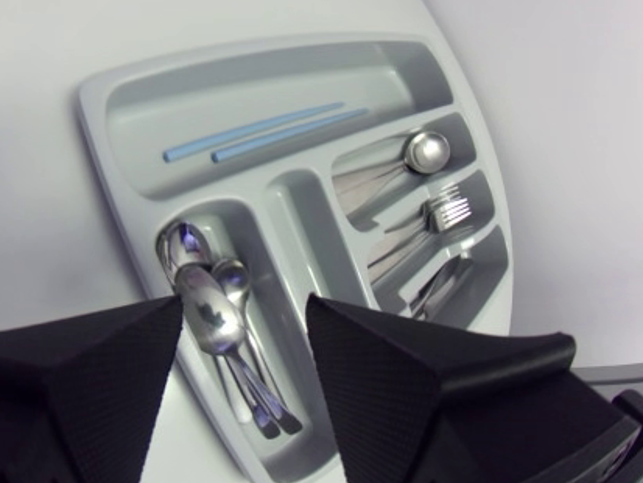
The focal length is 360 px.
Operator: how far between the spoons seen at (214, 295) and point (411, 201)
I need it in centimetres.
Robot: 20.0
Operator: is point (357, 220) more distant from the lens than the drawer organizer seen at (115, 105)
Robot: Yes
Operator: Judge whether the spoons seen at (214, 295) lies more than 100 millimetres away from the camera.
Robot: Yes
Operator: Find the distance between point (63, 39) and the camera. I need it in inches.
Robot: 6.2
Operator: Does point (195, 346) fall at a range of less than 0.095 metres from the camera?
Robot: No
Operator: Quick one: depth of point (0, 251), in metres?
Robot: 0.131
